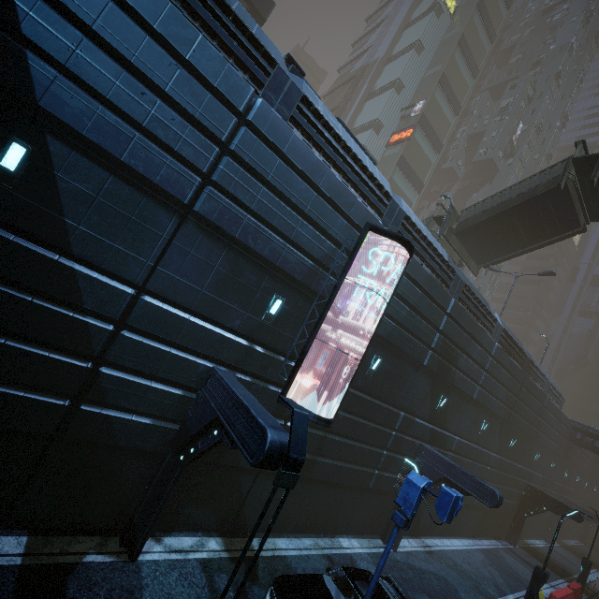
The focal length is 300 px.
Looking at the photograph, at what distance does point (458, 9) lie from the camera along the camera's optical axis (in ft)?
128

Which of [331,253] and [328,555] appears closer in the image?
[331,253]

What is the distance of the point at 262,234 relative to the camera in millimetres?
8555

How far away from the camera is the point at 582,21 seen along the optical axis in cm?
4712

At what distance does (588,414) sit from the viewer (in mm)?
69062

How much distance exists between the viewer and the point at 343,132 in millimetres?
10430

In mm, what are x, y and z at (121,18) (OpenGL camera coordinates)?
(-3639, 5741, -6113)

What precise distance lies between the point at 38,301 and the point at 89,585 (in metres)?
6.14

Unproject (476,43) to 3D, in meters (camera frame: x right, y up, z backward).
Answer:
(22.85, 32.99, -38.59)

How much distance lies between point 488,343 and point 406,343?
738cm

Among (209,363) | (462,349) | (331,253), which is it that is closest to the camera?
(209,363)

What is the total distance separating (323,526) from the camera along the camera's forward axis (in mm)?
12359

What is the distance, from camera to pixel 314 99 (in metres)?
9.53

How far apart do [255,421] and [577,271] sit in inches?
3250

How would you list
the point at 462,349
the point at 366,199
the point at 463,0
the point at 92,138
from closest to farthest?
the point at 92,138 → the point at 366,199 → the point at 462,349 → the point at 463,0

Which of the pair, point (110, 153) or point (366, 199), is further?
point (366, 199)

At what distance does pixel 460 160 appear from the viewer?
48469 mm

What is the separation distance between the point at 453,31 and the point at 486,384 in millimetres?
44008

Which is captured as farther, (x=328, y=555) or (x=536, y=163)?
(x=536, y=163)

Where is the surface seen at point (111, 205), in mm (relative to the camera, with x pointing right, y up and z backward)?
(-4207, 2109, -6715)

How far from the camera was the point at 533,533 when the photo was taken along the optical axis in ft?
96.3

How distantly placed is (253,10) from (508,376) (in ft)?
100.0

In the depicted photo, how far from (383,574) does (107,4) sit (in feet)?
63.1
